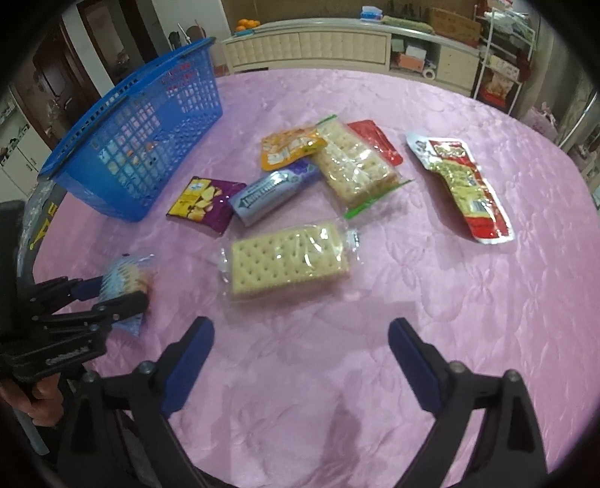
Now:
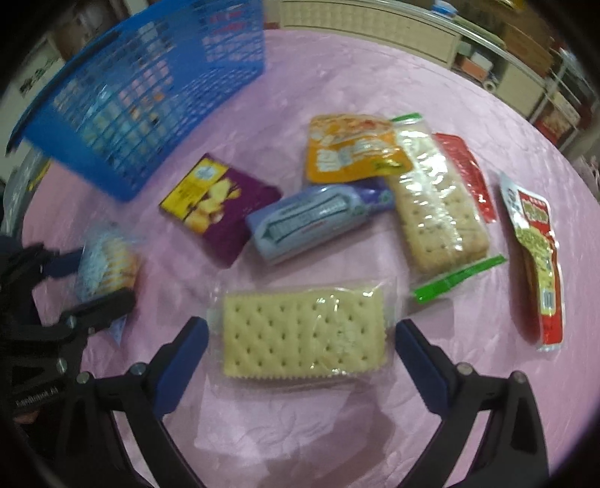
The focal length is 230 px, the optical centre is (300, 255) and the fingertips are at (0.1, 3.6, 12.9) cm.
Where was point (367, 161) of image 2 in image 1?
[298, 150]
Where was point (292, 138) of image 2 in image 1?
[251, 153]
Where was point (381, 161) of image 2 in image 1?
[308, 147]
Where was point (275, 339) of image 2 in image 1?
[268, 261]
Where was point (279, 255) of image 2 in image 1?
[251, 215]
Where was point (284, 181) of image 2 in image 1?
[249, 179]
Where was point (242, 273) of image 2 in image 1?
[230, 237]
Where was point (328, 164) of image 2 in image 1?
[275, 160]
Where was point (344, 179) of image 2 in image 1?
[285, 164]
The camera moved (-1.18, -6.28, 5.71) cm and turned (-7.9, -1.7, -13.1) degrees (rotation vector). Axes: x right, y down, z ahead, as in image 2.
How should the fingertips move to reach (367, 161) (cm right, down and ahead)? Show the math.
Same point in image 1: (298, 150)
Lens distortion: small
With the camera's turn undone = (298, 150) rotated by (7.9, 1.7, 13.1) degrees = (334, 112)
Disparity in y = 112 - 161 = -49 px
Pixels from centre = 112 - 255 = -143 px
Depth = (focal length × move down - pixels from centre × move ahead) / disparity = (230 × (-6.28) - (-143) × 5.71) / (-49) = (-1444.4 - (-816.53)) / (-49) = -627.87 / (-49) = 12.8 cm
Right of the camera ≈ 4.1 cm
Down from the camera ≈ -5.7 cm
Offset = (right, down, depth) - fingertips = (4.1, -5.7, 12.8) - (0.1, 3.6, 12.9) = (4.0, -9.3, -0.1) cm
Between the fingers? no
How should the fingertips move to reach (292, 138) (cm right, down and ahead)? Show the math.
Same point in image 1: (251, 153)
Lens distortion: too large to triangulate
Depth by eye ≈ 15.7 cm
Right of the camera ≈ -0.6 cm
Down from the camera ≈ -8.8 cm
Offset = (right, down, depth) - fingertips = (-0.6, -8.8, 15.7) - (0.1, 3.6, 12.9) = (-0.7, -12.4, 2.8) cm
Between the fingers? no
